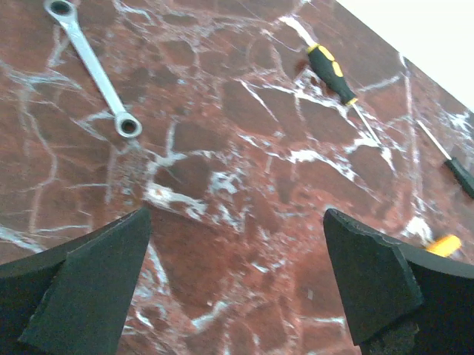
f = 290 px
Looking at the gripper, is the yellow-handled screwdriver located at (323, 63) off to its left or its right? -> Right
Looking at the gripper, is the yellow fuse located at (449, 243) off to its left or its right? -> Right
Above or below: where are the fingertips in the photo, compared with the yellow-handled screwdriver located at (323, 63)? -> Below
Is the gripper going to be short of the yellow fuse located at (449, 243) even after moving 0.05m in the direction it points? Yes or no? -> Yes
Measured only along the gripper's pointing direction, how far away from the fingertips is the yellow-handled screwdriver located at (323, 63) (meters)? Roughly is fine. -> 0.25m
